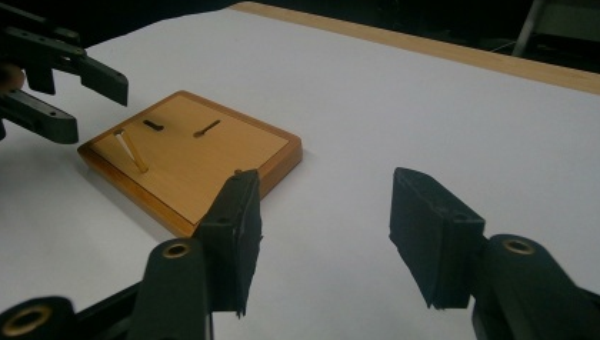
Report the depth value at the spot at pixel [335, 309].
Its depth is about 18.1 centimetres.
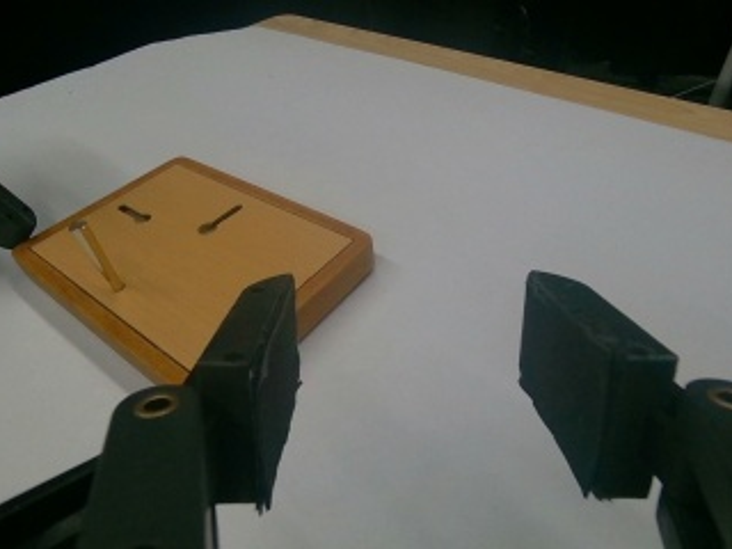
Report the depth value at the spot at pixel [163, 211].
Its depth is about 29.1 centimetres.
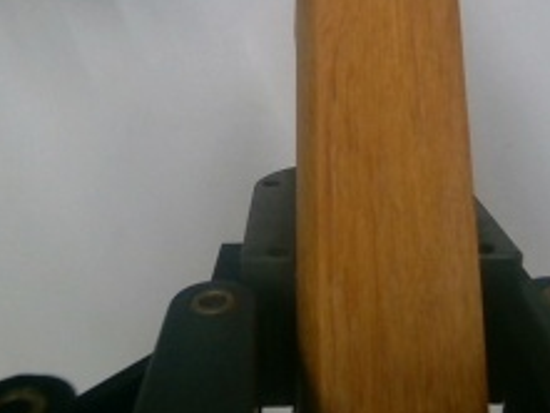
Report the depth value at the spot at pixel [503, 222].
Its depth is about 25.0 centimetres.
